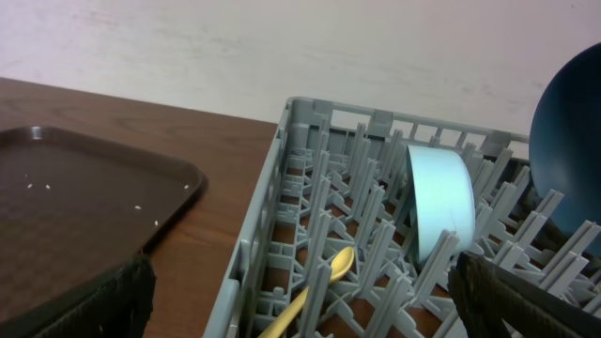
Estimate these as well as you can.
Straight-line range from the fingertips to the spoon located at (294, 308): 16.0 cm.
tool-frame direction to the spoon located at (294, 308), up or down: Down.
